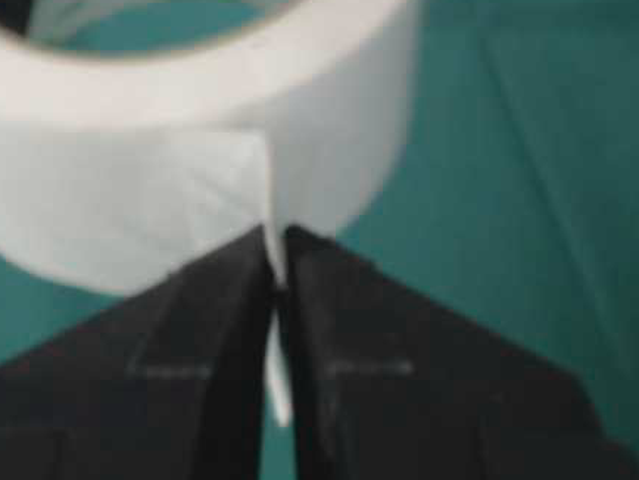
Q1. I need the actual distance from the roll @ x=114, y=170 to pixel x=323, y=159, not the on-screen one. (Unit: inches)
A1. 1.3 inches

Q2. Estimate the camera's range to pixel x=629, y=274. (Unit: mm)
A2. 333 millimeters

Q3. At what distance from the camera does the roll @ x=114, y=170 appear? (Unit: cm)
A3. 13.6 centimeters

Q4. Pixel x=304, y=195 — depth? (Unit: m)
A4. 0.153 meters

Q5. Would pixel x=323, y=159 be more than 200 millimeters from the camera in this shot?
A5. nope

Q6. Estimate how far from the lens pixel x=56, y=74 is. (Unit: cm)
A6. 13.3 centimeters

